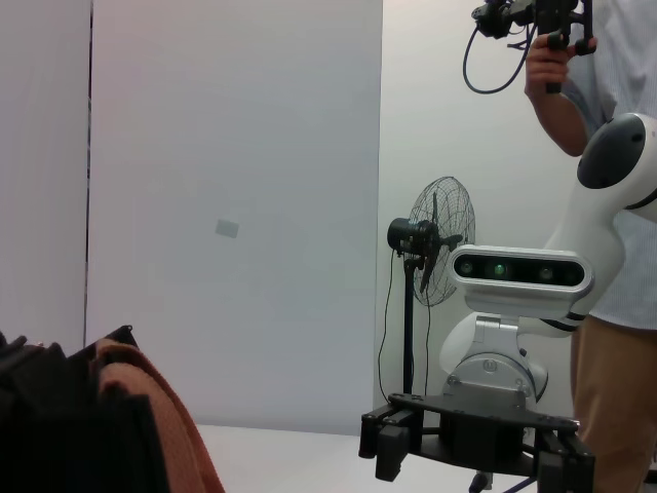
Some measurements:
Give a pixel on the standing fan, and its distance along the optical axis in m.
[431, 248], 2.6 m

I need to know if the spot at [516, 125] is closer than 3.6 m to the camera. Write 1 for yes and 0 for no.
1

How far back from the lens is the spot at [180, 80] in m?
The spot at [180, 80] appears at a camera distance of 0.9 m.

